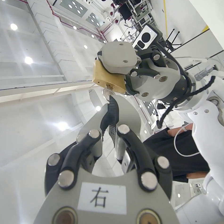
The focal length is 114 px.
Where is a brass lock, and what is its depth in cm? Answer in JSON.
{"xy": [107, 78], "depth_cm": 16.3}
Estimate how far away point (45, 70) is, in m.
3.636
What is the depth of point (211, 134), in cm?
25.3
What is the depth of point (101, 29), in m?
7.057
